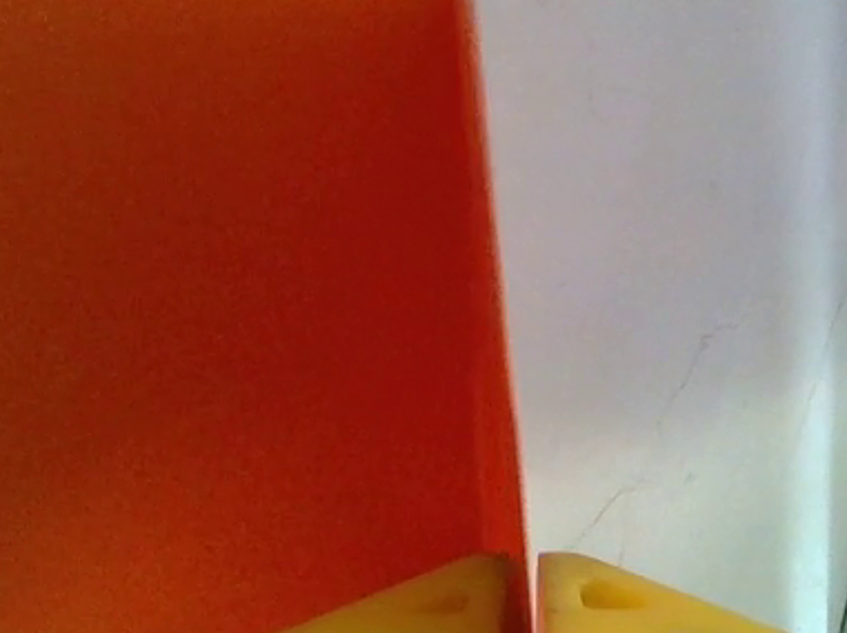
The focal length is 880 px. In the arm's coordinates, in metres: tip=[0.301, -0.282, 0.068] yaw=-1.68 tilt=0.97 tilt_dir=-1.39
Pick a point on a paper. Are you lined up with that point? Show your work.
Paper: at (154, 320)
Going straight down, the gripper lands at: (251, 488)
Gap right in the image ≈ -0.011 m
Gap up in the image ≈ 0.026 m
Image right, in the arm's axes = (cos(yaw), sin(yaw)) = (cos(-1.68), sin(-1.68)) = (-0.109, -0.994)
Image up, in the arm's axes = (-sin(yaw), cos(yaw)) = (0.994, -0.109)
Move = gap right × image right + gap up × image up = -0.011 × (-0.109, -0.994) + 0.026 × (0.994, -0.109) = (0.027, 0.008) m
Goal = tip + move = (0.301, -0.282) + (0.027, 0.008) = (0.328, -0.274) m
Length of the move = √(0.027² + 0.008²) = 0.028 m
Lined up (within 0.02 m)? 0.028 ≥ 0.02, so no
